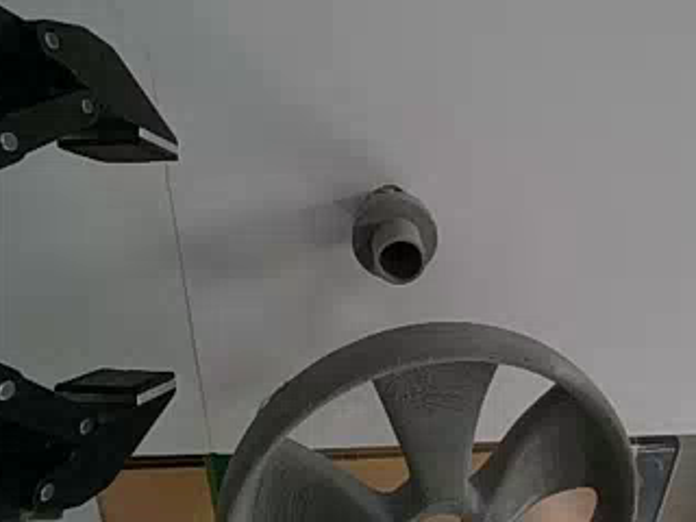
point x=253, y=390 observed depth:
20.2in.
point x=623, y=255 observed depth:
17.9in.
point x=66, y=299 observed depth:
18.4in.
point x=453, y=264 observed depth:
17.9in.
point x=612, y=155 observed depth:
16.4in.
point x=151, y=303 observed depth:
18.5in.
